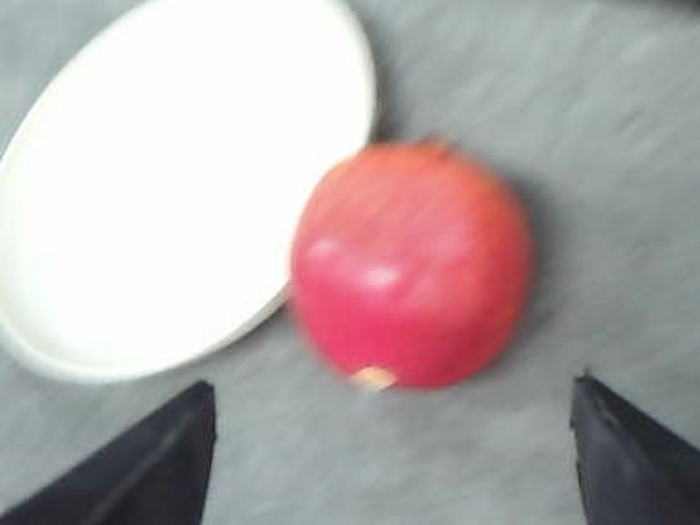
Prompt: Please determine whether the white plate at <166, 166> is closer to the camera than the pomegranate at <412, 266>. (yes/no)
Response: no

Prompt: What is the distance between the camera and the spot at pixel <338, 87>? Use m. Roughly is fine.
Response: 0.36 metres

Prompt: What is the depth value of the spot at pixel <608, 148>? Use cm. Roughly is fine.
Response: 29 centimetres

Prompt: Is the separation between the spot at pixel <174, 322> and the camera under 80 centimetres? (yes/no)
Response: yes

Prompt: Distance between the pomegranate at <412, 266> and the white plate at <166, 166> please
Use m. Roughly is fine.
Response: 0.20 metres

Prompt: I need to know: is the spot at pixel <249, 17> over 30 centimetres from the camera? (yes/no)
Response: yes

